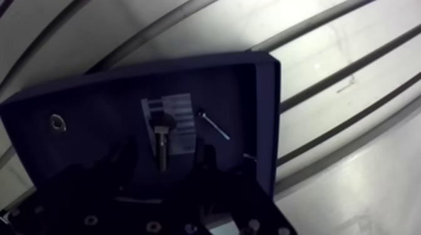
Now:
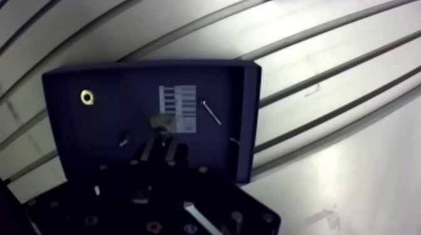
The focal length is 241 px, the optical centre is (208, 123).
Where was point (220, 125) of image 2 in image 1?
[229, 140]
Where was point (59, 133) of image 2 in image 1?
[34, 169]
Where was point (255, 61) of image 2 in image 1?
[271, 53]
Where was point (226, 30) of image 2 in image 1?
[228, 12]
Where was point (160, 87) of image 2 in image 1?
[143, 101]
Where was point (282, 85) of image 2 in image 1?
[309, 82]
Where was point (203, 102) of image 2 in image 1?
[203, 114]
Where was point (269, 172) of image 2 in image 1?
[294, 187]
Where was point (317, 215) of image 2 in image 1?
[348, 222]
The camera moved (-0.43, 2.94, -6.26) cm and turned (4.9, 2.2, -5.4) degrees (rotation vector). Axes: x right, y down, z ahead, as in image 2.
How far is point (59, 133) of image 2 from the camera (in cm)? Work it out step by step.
In image 1: (34, 169)
Lens distortion: too large to triangulate
Depth: about 22.0 cm
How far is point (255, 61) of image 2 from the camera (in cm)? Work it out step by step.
In image 1: (271, 53)
Lens distortion: too large to triangulate
Depth: about 22.9 cm
